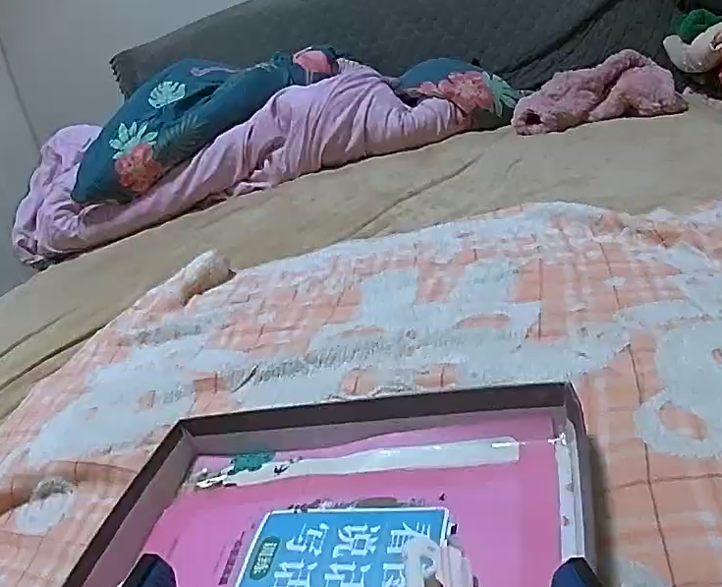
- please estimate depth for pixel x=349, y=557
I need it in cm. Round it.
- About 32 centimeters
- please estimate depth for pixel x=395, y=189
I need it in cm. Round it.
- About 118 centimeters
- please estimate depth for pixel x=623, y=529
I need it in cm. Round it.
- About 29 centimeters
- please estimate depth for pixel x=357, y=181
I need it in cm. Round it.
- About 134 centimeters
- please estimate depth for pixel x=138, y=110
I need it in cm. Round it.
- About 157 centimeters
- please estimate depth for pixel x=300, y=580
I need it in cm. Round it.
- About 32 centimeters
